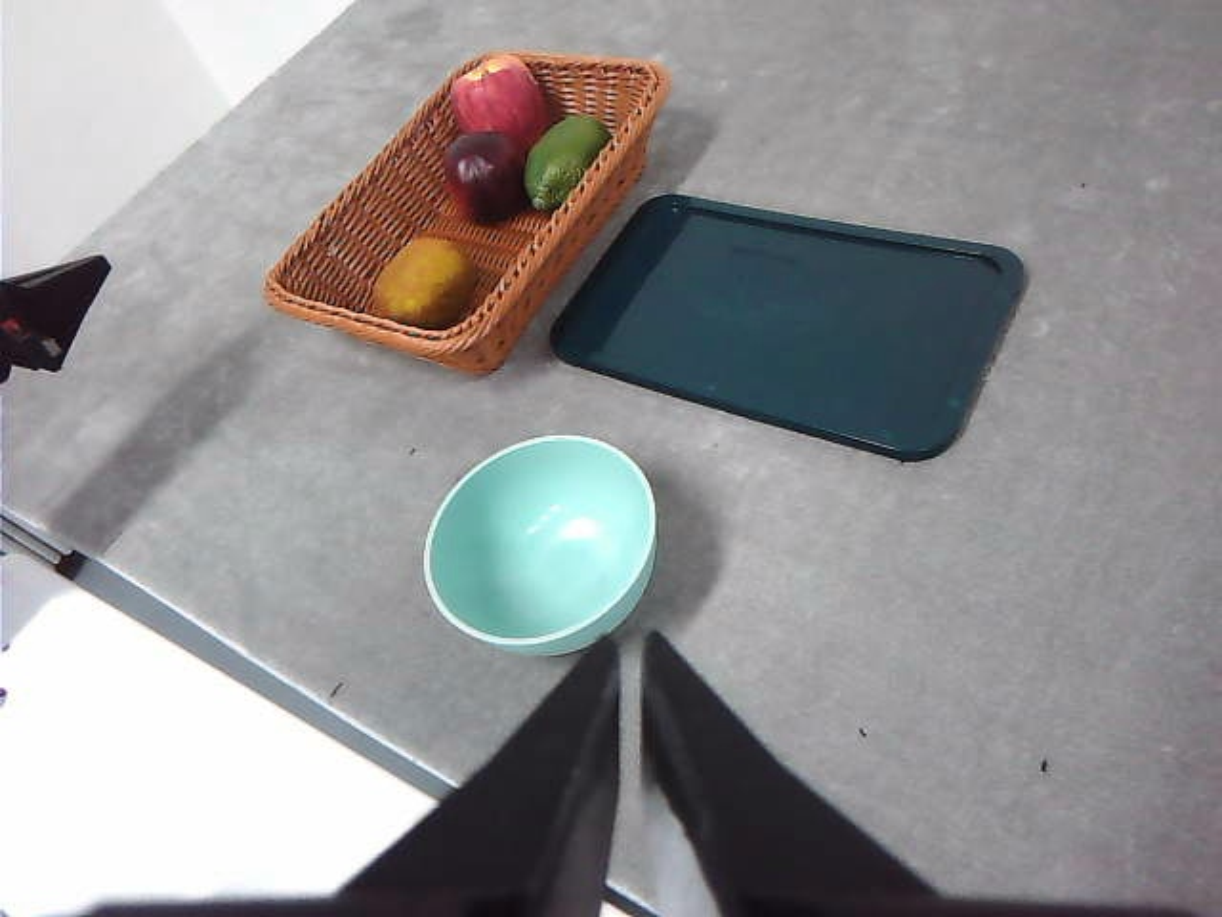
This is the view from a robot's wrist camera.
Prompt: How wide do my fingers need to spread to hold the bowl near (539,545) in inches? Reply in plain English.
Response: The bowl near (539,545): about 4.7 in.

Prompt: I'm wondering how far the counter near (917,575) is from the bowl near (539,545). (Unit: inches) Reply in plain English.
Response: My estimate is 7.9 in.

Prompt: please estimate depth for the counter near (917,575)
(Unit: inches) Reply in plain English.
Response: Roughly 16.7 in from the viewpoint.

